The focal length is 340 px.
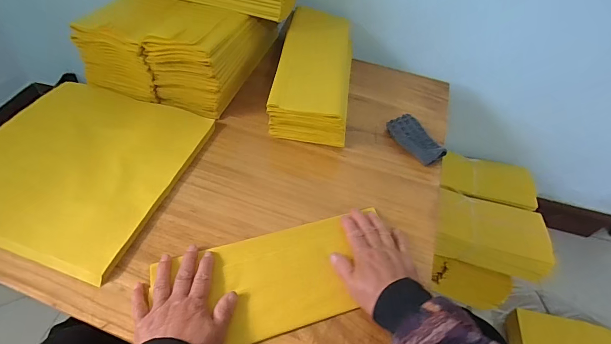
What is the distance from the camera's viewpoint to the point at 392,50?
1362 mm

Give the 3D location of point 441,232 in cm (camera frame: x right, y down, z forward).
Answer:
(30.7, 13.6, 78.4)

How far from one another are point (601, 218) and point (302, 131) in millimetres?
982

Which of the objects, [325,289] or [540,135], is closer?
[325,289]

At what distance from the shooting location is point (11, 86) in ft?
3.61

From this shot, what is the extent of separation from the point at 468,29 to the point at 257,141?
0.94m

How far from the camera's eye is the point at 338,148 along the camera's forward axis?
58.6 centimetres

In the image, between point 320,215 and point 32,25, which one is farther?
point 32,25

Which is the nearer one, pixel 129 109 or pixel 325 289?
pixel 325 289

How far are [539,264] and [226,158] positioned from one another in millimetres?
663

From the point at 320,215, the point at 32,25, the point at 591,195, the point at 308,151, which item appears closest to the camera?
the point at 320,215

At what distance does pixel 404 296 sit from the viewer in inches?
14.64

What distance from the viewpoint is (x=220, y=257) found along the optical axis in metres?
0.44

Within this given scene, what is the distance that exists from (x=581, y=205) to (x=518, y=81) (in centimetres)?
41.7

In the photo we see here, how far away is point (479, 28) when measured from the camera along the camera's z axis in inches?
44.17

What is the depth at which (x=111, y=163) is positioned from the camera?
0.51 m

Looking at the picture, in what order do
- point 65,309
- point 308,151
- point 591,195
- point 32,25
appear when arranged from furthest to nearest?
point 32,25 > point 591,195 > point 308,151 > point 65,309

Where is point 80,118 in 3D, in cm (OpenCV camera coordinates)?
(-37.9, -8.9, 55.3)

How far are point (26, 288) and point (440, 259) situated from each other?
29.61 inches

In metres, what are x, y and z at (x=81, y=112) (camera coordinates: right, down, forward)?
(-0.385, -0.102, 0.564)

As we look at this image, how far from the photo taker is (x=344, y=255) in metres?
0.44

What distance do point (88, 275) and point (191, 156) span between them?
0.722 feet

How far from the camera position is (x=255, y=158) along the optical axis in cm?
55.6
